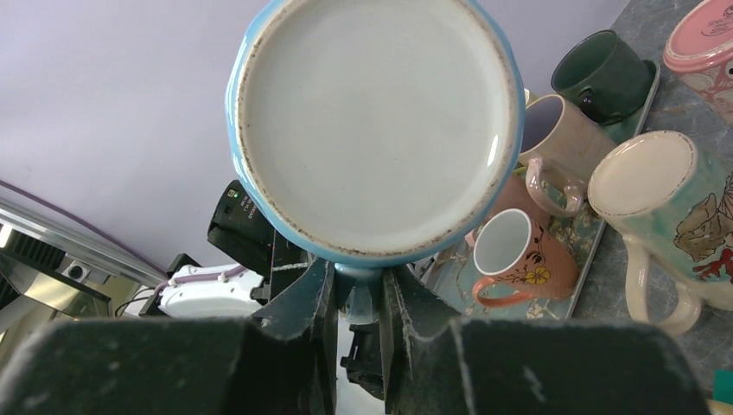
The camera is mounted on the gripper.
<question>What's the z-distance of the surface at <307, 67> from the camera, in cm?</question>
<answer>9.2 centimeters.</answer>
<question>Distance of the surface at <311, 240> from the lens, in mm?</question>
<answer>97 millimeters.</answer>
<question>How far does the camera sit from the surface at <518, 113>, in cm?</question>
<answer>9.5 centimeters.</answer>
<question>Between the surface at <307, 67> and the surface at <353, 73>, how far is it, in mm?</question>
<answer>11 millimeters.</answer>
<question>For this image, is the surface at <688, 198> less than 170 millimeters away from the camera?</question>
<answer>No.</answer>
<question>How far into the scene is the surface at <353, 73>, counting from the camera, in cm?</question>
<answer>9.2 centimeters.</answer>
